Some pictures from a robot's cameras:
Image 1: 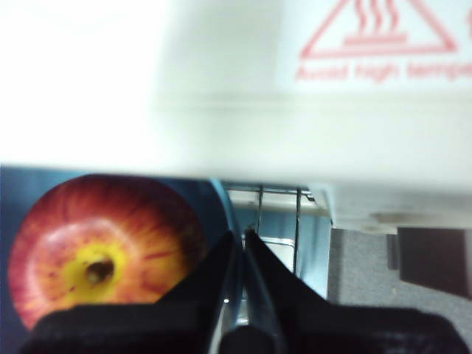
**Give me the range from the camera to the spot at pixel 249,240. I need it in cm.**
12.0 cm

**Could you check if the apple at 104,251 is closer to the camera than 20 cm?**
yes

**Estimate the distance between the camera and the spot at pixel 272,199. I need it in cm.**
21.3 cm

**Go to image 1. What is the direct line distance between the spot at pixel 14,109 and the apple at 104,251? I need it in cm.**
6.4 cm

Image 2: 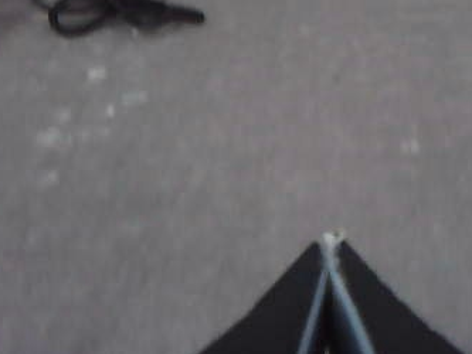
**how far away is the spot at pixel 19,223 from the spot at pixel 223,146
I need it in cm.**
12.6 cm

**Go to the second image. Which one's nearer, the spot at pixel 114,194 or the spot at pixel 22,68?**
the spot at pixel 114,194

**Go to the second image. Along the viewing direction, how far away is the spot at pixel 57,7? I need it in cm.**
59.0 cm

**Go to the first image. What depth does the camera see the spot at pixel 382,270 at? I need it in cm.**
22.8 cm

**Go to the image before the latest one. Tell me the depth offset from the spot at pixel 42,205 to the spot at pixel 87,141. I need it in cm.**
-5.9 cm

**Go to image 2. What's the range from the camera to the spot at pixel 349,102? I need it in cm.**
45.8 cm

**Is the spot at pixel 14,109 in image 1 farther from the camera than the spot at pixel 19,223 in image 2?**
no

